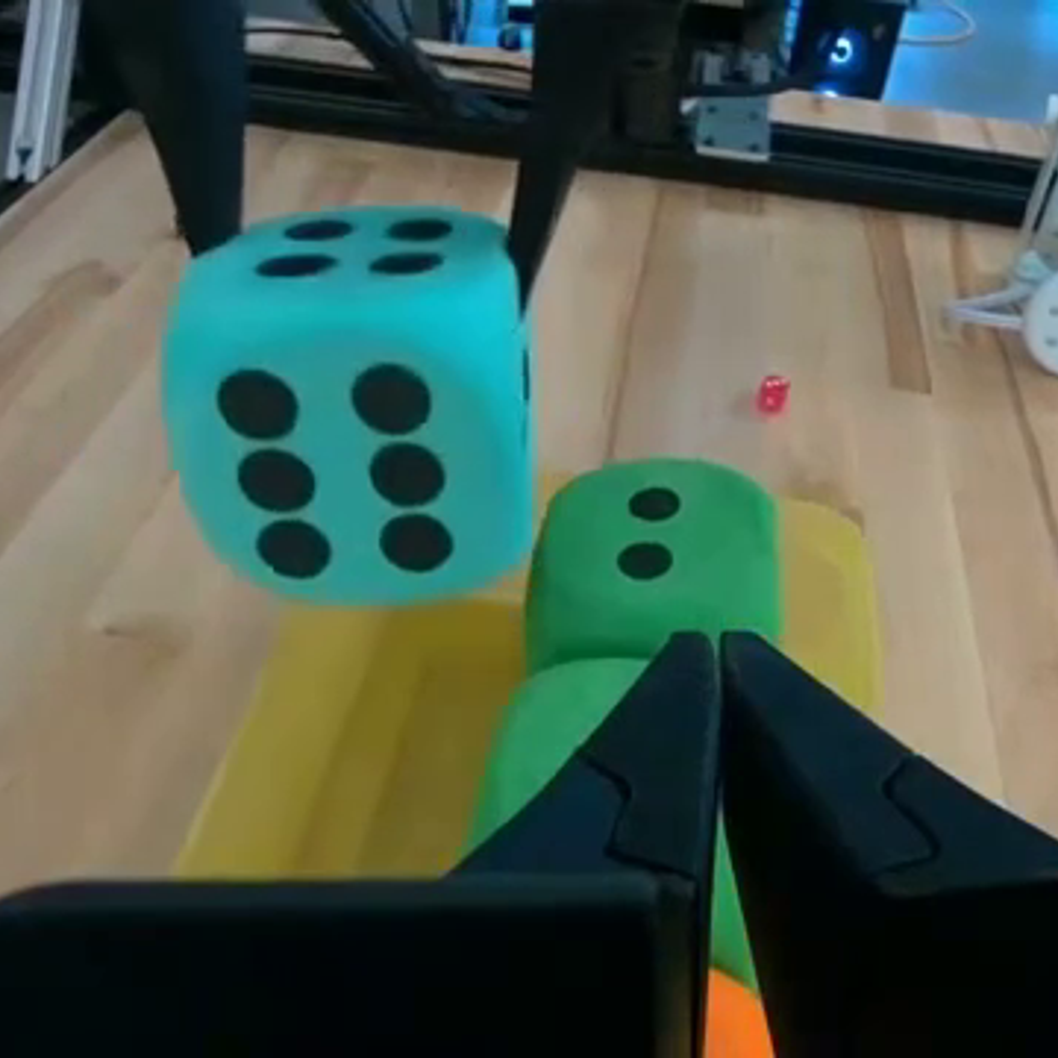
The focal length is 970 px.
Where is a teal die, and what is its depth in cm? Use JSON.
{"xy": [345, 380], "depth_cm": 20.5}
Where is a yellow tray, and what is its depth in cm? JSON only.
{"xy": [345, 789], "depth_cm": 32.6}
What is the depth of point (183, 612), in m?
0.370
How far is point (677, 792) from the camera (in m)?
0.069
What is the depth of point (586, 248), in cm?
58.4
